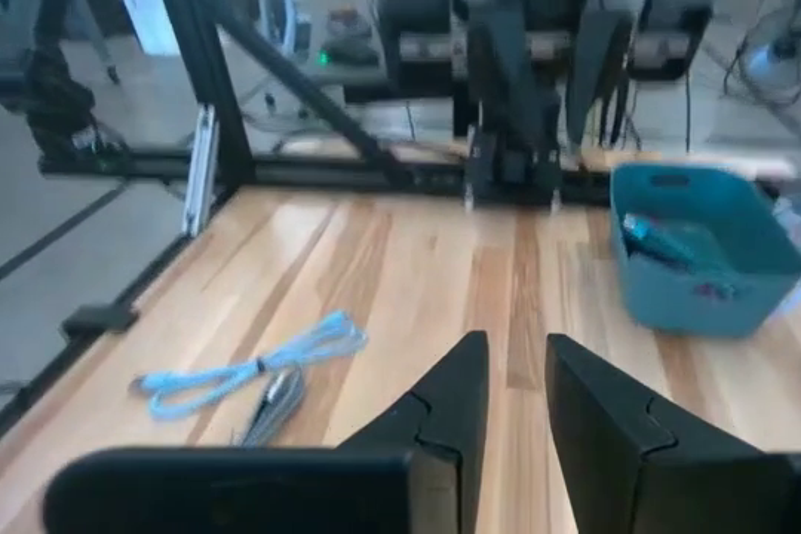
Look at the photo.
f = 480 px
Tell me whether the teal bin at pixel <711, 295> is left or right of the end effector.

Confirmed: right.

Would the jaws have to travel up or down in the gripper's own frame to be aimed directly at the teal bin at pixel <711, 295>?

The gripper should go down.

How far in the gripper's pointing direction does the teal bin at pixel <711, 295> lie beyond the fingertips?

Looks like 0.267 m.

